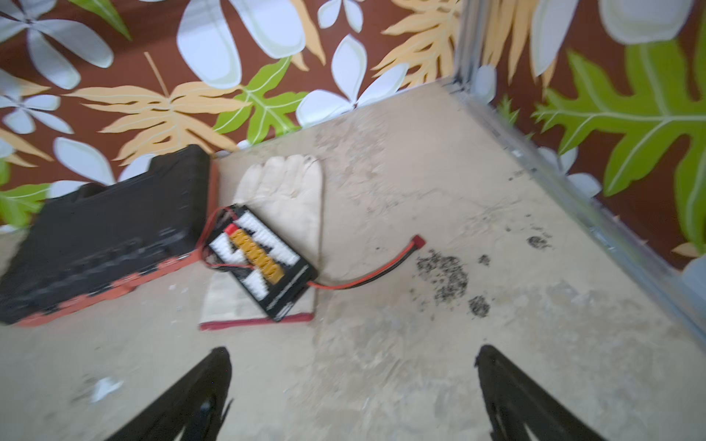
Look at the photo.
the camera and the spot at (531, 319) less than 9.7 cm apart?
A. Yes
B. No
B
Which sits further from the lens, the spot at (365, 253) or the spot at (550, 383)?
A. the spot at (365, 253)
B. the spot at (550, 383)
A
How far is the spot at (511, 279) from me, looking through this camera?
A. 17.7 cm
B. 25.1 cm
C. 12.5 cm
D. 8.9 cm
B
